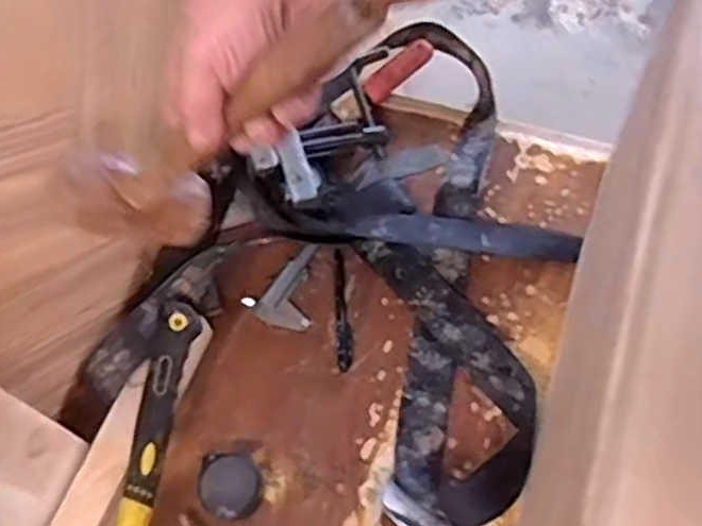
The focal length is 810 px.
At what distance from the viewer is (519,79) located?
6.517 feet

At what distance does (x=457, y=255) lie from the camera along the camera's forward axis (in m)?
0.836

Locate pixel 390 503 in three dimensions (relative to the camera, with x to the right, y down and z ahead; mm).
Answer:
(35, 212, 717)

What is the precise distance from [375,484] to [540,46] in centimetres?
144.2

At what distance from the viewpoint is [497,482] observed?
68.4 centimetres

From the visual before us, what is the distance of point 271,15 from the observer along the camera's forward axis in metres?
0.406

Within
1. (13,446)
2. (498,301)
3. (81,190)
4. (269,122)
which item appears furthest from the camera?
(498,301)

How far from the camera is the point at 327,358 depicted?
79.9 cm

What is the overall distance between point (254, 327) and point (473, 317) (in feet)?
0.720

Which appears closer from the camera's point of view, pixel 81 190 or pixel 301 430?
pixel 81 190

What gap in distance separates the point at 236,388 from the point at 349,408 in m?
0.112

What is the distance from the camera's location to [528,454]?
69.8 cm

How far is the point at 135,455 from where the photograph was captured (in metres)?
0.729

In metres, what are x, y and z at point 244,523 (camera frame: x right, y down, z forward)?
(-0.095, 0.233, 0.732)

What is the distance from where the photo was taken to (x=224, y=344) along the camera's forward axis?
81.2 centimetres

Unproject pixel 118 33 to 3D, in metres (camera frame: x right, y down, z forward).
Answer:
(-0.200, -0.198, 0.699)

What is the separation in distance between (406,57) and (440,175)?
0.502 feet

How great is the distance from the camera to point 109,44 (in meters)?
0.690

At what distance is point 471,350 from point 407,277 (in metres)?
0.100

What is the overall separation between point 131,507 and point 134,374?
120 millimetres

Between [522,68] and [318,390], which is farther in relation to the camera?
[522,68]

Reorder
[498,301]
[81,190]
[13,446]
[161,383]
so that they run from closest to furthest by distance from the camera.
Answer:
1. [81,190]
2. [13,446]
3. [161,383]
4. [498,301]
